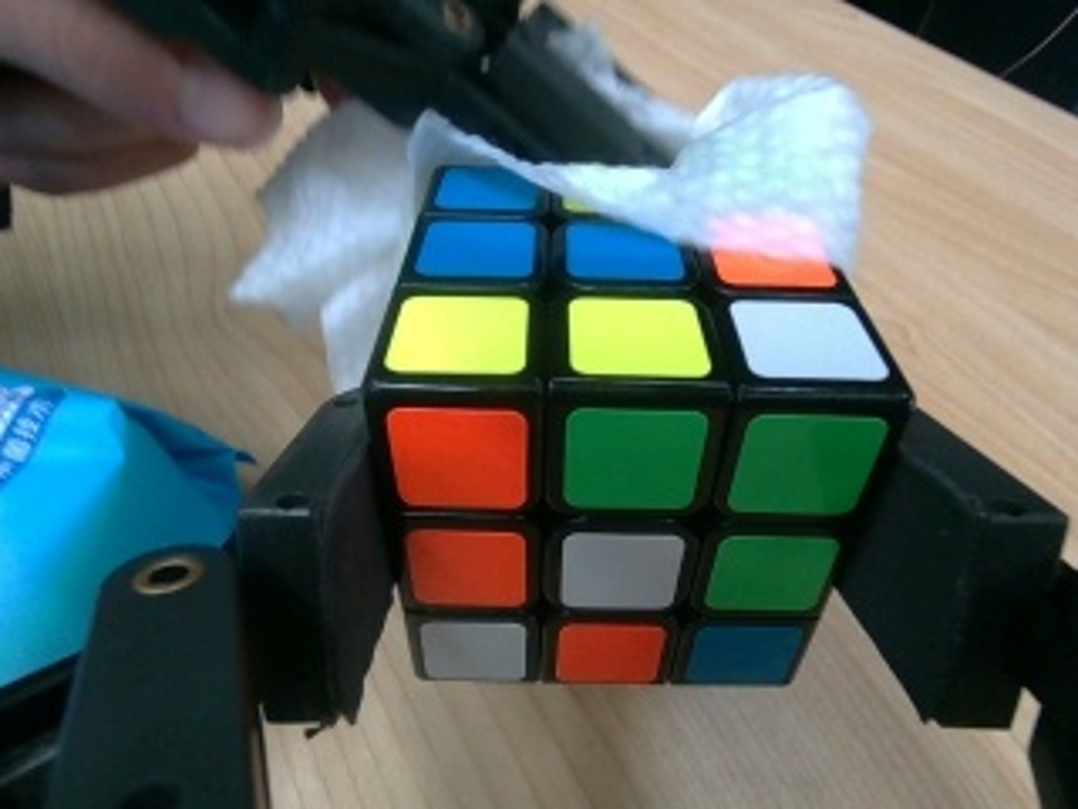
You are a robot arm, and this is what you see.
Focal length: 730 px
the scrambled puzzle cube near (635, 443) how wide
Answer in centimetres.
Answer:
About 5.8 cm.
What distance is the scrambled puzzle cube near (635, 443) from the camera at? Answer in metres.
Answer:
Roughly 0.077 m.
